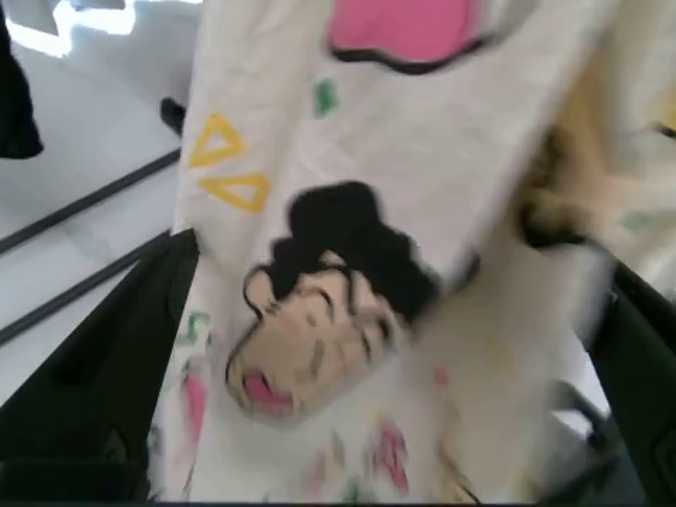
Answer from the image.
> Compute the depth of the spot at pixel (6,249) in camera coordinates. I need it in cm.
71.0 cm
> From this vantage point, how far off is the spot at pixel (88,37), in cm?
95.7 cm
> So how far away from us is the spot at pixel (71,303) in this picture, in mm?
688 mm
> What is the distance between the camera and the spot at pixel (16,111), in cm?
42.9 cm
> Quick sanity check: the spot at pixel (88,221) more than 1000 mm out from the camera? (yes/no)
no
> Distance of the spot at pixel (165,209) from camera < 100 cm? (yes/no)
yes
